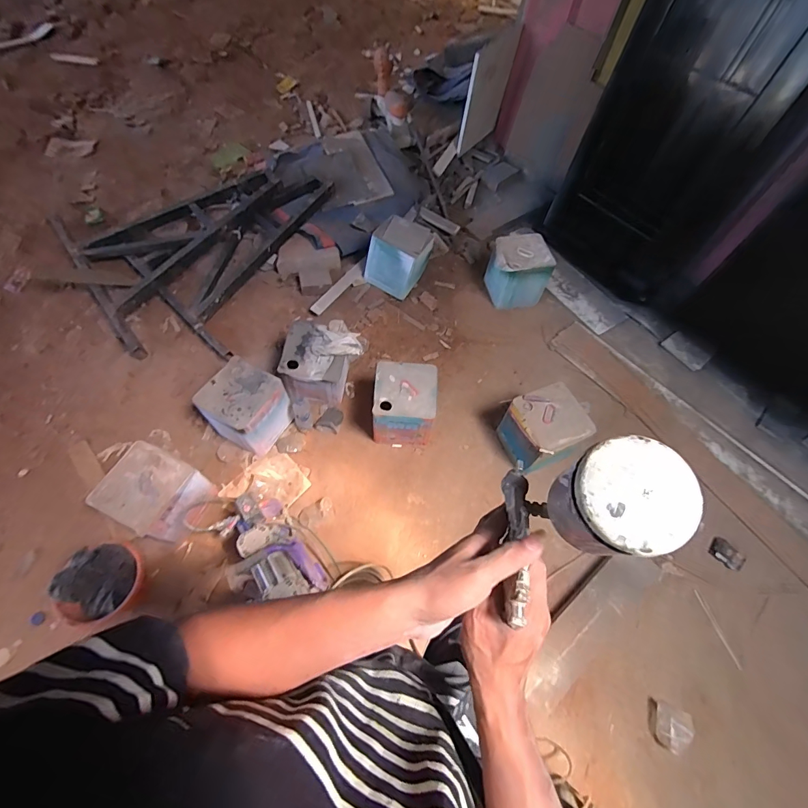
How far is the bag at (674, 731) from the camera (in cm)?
117.9
